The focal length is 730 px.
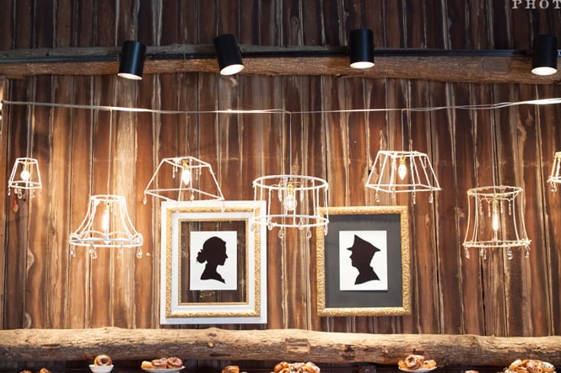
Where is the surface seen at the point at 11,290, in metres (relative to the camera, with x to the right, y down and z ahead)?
(-1.94, 0.76, 5.31)

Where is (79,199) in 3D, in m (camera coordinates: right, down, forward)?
(-1.47, 0.10, 5.38)

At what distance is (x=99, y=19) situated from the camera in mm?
5599

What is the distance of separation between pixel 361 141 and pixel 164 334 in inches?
77.6

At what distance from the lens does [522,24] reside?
5457mm

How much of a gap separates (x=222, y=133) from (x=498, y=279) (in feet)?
7.44

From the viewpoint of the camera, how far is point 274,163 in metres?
5.33

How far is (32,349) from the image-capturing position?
5.08 meters

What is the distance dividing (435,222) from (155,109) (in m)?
2.22

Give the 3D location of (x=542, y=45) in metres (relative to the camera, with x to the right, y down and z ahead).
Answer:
(1.79, -0.97, 4.96)

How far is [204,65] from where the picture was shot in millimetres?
5359

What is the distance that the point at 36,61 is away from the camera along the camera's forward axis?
539 centimetres

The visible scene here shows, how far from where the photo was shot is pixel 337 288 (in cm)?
514

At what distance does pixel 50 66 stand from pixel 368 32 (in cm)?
233

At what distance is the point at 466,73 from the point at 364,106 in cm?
76

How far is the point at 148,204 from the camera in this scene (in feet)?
17.5

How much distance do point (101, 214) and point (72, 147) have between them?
0.54 m

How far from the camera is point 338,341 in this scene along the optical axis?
4975 millimetres
